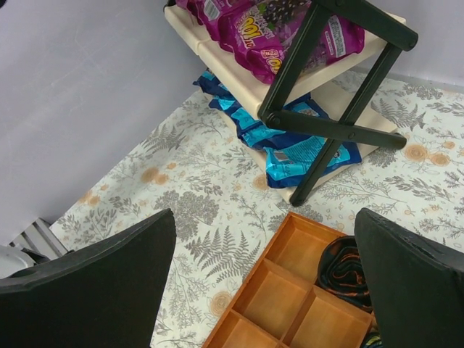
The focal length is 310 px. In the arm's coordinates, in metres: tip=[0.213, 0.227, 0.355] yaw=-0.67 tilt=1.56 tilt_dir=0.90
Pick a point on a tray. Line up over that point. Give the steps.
Tray: at (275, 290)
Going straight down, the gripper lands: below the image
Gap right in the image ≈ -0.082 m
Gap up in the image ≈ 0.088 m
Image right, in the arm's axes = (cos(yaw), sin(yaw)) = (cos(-0.67), sin(-0.67)) = (0.784, -0.621)
Image up, in the arm's axes = (-sin(yaw), cos(yaw)) = (0.621, 0.784)
Move = gap right * image right + gap up * image up = -0.082 * (0.784, -0.621) + 0.088 * (0.621, 0.784) = (-0.010, 0.120) m
New position = tip + move = (0.213, 0.227) + (-0.010, 0.120) = (0.203, 0.347) m
Length of the move = sqrt((-0.010)^2 + 0.120^2) = 0.120 m
Lined up already (within 0.02 m)? 0.120 >= 0.02, so no
